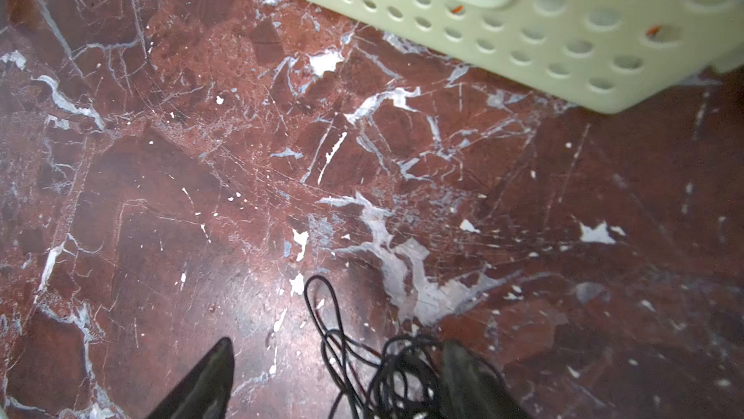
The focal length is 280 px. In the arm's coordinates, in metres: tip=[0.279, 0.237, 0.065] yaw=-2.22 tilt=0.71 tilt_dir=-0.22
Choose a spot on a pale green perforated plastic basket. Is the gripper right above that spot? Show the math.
Pale green perforated plastic basket: at (559, 31)
Where the gripper would land: (367, 311)
Offset right in the picture ≈ 0.078 m
Offset up in the picture ≈ 0.098 m
Picture right, in the arm's axes = (cos(yaw), sin(yaw)) = (cos(-2.22), sin(-2.22)) = (-0.605, -0.797)
Picture up, in the arm's axes = (-sin(yaw), cos(yaw)) = (0.797, -0.605)
Move = offset right × picture right + offset up × picture up = 0.078 × (-0.605, -0.797) + 0.098 × (0.797, -0.605) = (0.031, -0.121) m
Target = tip + move = (0.279, 0.237) + (0.031, -0.121) = (0.310, 0.116) m
Length of the move = √(0.031² + (-0.121)²) = 0.125 m
Lined up (within 0.02 m)? 0.125 ≥ 0.02, so no
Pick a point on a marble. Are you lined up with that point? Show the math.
Marble: at (171, 170)
Where the gripper would land: (367, 311)
Offset right in the picture ≈ -0.139 m
Offset up in the picture ≈ 0.081 m
Picture right, in the arm's axes = (cos(yaw), sin(yaw)) = (cos(-2.22), sin(-2.22)) = (-0.605, -0.797)
Picture up, in the arm's axes = (-sin(yaw), cos(yaw)) = (0.797, -0.605)
Move = offset right × picture right + offset up × picture up = -0.139 × (-0.605, -0.797) + 0.081 × (0.797, -0.605) = (0.149, 0.062) m
Target = tip + move = (0.279, 0.237) + (0.149, 0.062) = (0.428, 0.299) m
Length of the move = √(0.149² + 0.062²) = 0.161 m
Lined up (within 0.02 m)? 0.161 ≥ 0.02, so no
